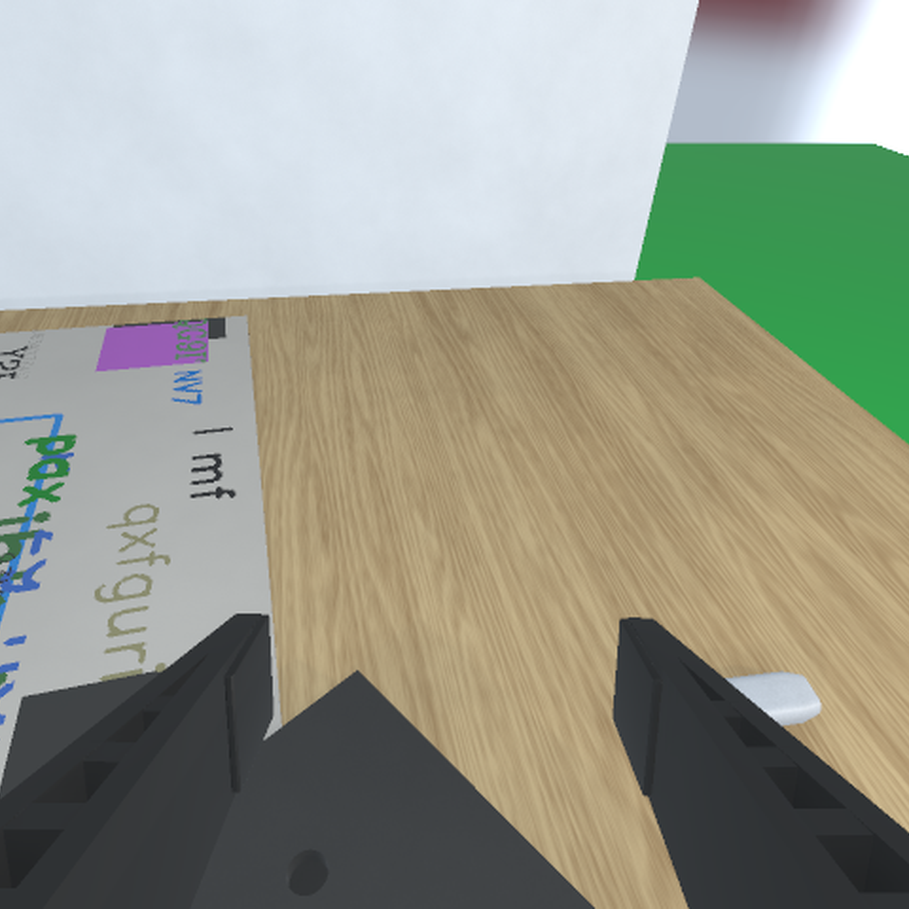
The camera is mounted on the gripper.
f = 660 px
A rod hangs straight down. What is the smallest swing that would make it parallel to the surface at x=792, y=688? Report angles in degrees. 87 degrees.
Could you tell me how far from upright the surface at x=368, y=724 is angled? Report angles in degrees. 90 degrees.
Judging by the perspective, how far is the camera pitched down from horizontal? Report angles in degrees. 38 degrees.
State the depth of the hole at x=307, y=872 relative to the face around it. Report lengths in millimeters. 6 millimeters.
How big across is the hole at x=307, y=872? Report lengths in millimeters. 10 millimeters.
